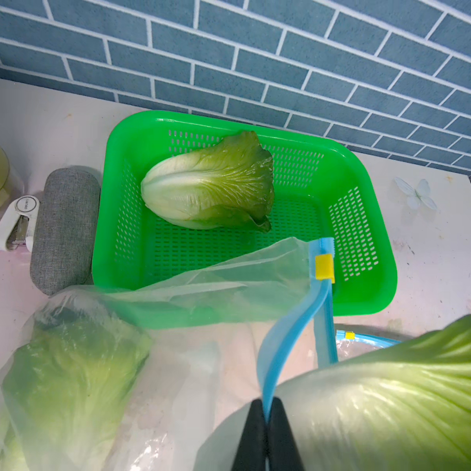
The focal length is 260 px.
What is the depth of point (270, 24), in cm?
37.2
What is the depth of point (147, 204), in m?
0.350
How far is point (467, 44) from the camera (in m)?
0.414
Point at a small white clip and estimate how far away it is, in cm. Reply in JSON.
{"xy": [19, 218], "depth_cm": 32.0}
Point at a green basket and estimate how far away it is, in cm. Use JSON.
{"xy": [325, 198], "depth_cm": 46.8}
